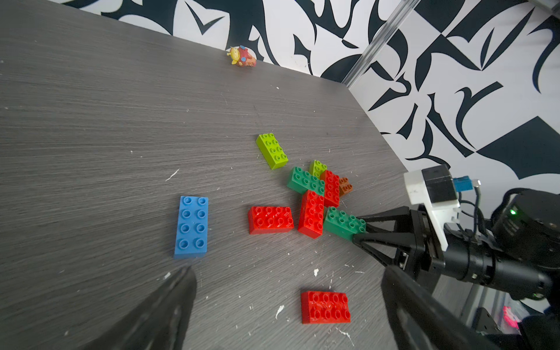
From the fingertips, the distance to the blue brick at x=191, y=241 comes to 16.0 cm.
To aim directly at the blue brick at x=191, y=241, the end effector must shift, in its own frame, down.
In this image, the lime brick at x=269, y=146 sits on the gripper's left.
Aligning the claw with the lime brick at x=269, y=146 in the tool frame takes 2.8 cm left and 4.1 cm down.
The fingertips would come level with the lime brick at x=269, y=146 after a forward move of 27.5 cm.
